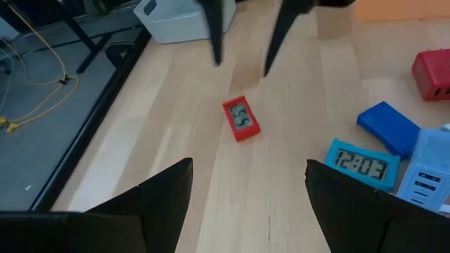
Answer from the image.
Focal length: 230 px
What's the left/right, up/down, in/out move that gets the jaws onto the red block at <432, 63>? Answer in cm. Tell me briefly.
Roughly 22.1cm to the right, 3.8cm up and 16.9cm forward.
Could you say whether the dark blue block at <382, 120> or the clock at <370, 166> is closer to the end effector tips? Answer in a sentence.
The clock is the nearer one.
